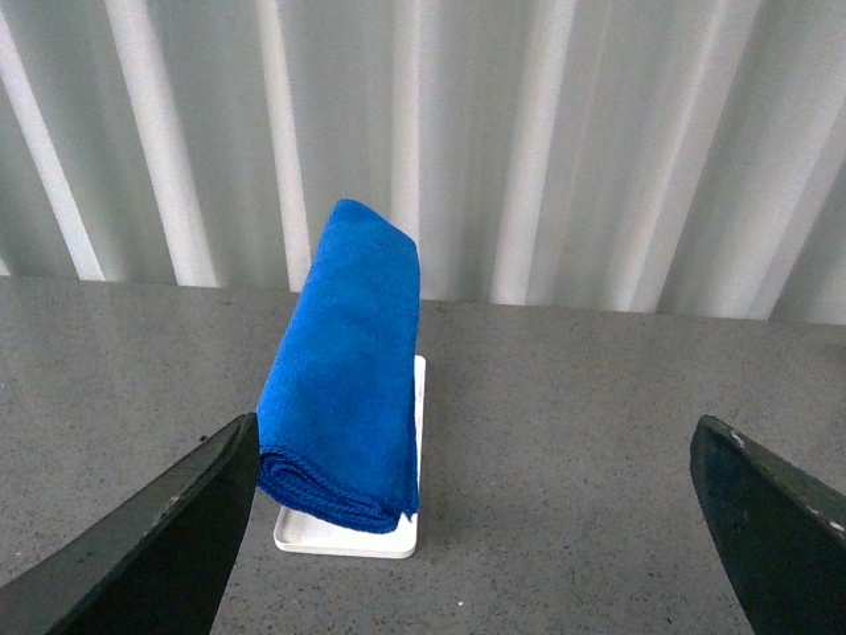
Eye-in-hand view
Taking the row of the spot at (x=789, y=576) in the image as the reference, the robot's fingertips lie above it.
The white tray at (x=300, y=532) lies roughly 338 mm from the fingertips.
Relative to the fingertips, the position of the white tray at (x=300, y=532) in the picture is lower.
